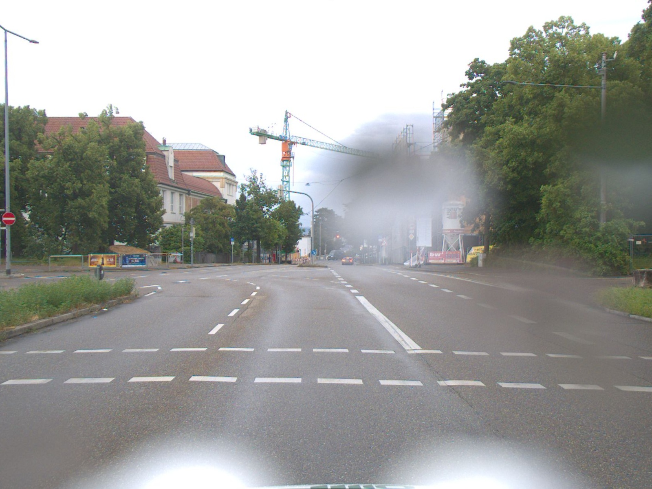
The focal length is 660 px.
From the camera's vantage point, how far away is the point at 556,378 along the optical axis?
787 cm

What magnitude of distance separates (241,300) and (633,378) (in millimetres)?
12043

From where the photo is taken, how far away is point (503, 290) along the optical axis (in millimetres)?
23958

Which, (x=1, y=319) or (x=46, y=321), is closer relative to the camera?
(x=1, y=319)

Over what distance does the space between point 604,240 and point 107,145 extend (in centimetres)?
4259

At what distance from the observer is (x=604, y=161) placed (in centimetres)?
3417

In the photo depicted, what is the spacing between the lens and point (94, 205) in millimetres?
49545

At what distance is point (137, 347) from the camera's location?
9921 mm

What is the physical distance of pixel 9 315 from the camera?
39.2ft

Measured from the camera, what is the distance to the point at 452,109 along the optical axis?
150 feet

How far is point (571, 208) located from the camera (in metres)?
35.2

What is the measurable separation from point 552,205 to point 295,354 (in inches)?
1131

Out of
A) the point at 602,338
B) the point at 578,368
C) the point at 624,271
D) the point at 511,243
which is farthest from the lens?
the point at 511,243

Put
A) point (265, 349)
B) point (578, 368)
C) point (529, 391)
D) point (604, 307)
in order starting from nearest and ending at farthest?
1. point (529, 391)
2. point (578, 368)
3. point (265, 349)
4. point (604, 307)

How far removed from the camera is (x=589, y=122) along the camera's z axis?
36832 mm

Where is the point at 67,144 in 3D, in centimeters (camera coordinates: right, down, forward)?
(-1934, -714, 4915)

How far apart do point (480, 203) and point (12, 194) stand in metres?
36.0

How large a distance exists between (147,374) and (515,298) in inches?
580

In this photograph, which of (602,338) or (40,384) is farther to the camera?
(602,338)

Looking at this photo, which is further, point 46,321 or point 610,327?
point 610,327

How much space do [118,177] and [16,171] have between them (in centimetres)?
821

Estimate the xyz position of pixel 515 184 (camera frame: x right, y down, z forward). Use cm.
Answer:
(1124, -337, 3896)

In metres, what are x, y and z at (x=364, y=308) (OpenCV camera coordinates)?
(0.96, 1.51, 16.31)
